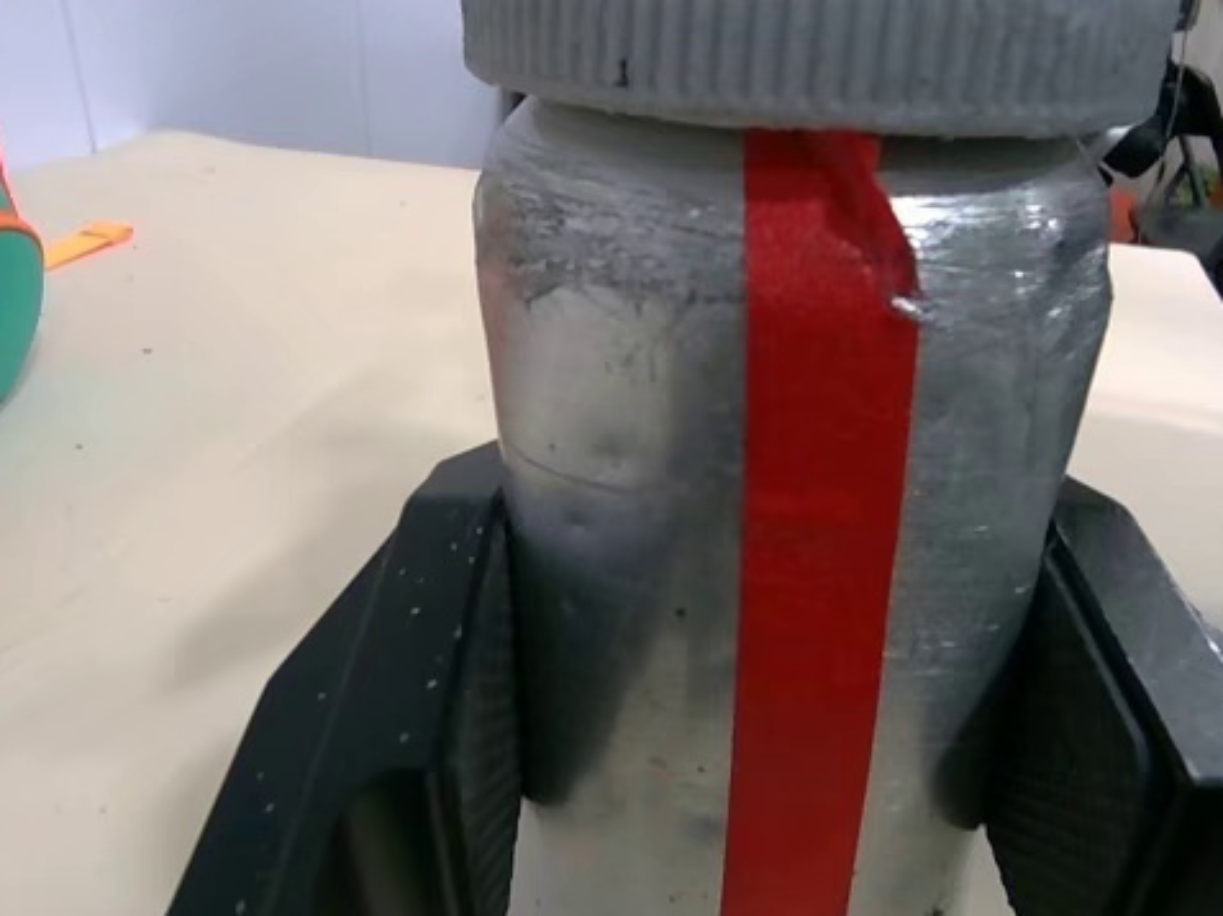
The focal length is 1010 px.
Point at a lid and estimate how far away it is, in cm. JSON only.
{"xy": [814, 29], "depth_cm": 5.7}
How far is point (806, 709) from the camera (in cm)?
6.7
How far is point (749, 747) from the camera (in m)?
0.068
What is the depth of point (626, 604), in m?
0.067
